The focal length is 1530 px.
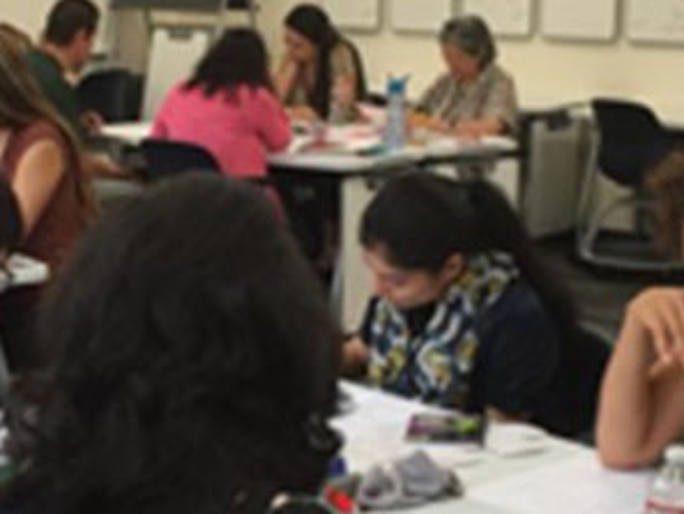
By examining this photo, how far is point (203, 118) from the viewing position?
5.70m

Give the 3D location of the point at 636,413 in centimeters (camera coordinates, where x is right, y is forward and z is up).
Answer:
(45, 240, -24)

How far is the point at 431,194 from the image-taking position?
2830 mm

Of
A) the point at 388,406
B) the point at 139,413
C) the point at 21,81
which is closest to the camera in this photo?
the point at 139,413

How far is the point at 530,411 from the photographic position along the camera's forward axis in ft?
9.38

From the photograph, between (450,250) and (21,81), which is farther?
(21,81)

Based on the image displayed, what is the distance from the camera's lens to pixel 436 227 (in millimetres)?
2788

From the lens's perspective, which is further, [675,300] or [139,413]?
[675,300]

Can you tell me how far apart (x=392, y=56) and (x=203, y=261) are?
781 cm

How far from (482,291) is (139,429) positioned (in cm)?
170

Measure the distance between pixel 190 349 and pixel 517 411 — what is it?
1.69 metres

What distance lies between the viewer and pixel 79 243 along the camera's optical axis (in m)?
1.30

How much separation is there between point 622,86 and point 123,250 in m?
7.02

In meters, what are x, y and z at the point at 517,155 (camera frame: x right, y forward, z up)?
(0.76, 6.81, 0.44)

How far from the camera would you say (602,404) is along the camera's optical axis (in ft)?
8.03

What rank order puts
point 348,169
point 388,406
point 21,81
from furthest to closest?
point 348,169 > point 21,81 > point 388,406

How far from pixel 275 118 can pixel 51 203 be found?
197 cm

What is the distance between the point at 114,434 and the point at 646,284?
642 cm

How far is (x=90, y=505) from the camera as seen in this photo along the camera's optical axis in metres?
1.23

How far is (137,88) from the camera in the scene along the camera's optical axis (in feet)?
28.3

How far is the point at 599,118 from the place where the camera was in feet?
24.2

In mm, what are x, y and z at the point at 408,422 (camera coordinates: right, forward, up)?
(113, 2621, -283)
